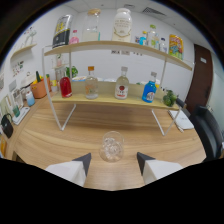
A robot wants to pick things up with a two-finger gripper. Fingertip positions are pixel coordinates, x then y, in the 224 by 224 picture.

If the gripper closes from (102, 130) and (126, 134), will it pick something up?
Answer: No

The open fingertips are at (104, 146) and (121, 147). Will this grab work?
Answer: No

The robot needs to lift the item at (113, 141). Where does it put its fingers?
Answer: [[98, 145], [126, 148]]

